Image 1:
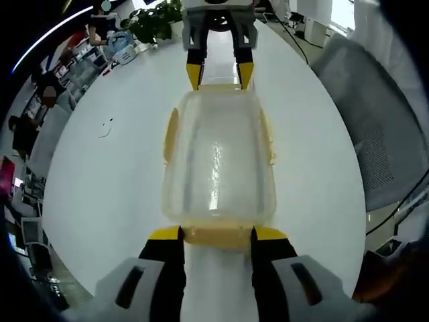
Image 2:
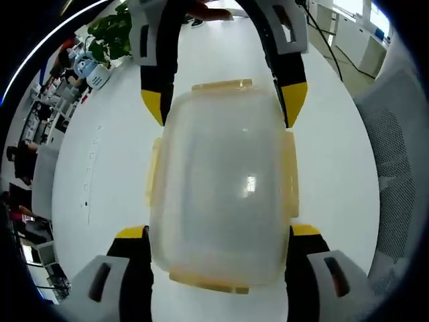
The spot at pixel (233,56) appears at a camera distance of 244 mm.
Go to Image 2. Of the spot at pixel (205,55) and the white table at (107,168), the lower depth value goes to the white table at (107,168).
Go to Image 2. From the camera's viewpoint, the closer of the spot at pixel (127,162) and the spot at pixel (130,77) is the spot at pixel (127,162).
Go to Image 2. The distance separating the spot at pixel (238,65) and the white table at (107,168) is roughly 334 mm.
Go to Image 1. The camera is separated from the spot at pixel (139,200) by 204 mm.
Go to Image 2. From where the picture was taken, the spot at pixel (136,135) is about 229 mm away.
